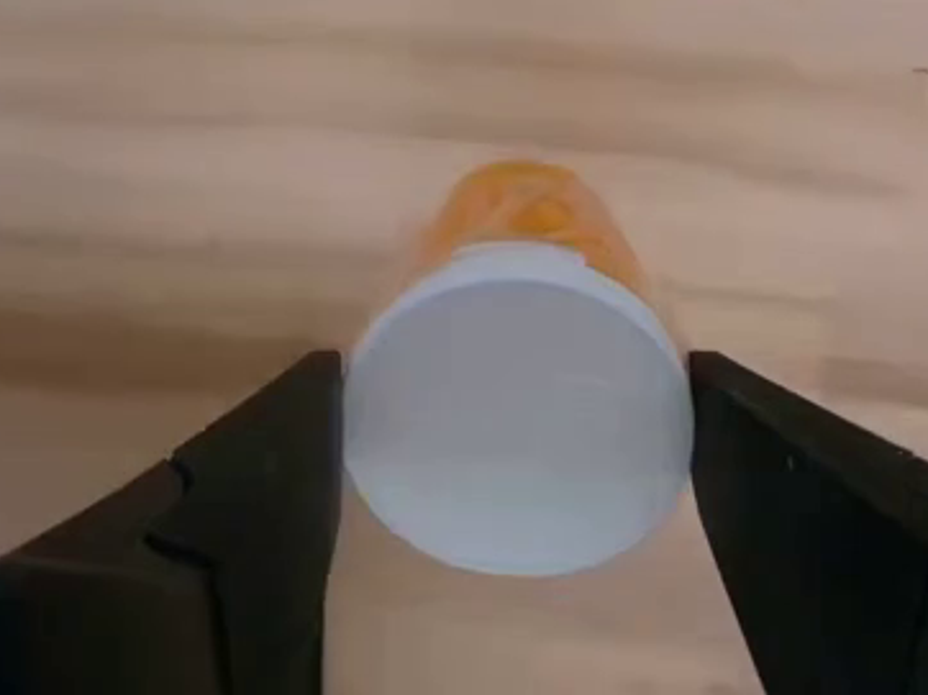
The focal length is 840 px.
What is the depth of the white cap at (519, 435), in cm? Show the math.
True size ~ 4.5 cm
Opposite edges: (519, 242), (519, 575)
Size in pixels = 575 - 242 = 333 px
Distance from the camera = focal length * true size / size in pixels = 840 * 4.5 / 333 = 11.4 cm
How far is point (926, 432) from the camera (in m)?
0.237
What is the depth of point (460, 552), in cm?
11.1
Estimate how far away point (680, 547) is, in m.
0.254
